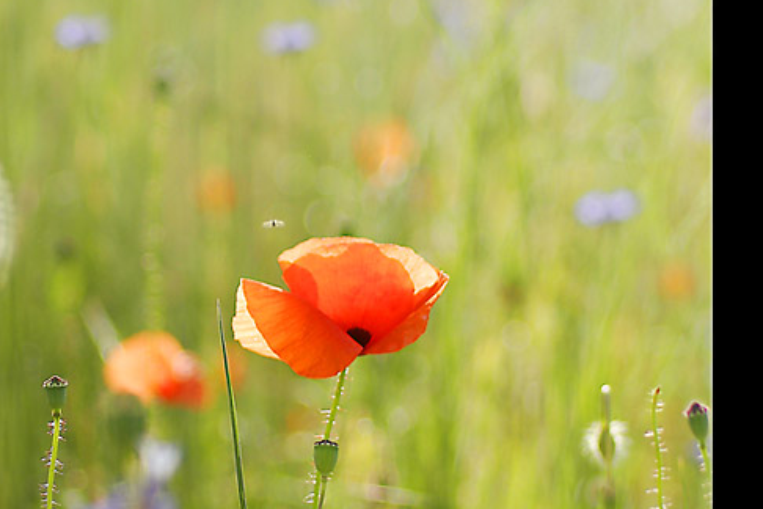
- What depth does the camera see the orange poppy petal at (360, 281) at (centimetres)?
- The camera is 51.3 cm from the orange poppy petal at (360, 281).
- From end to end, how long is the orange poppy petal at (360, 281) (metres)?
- around 0.046 m
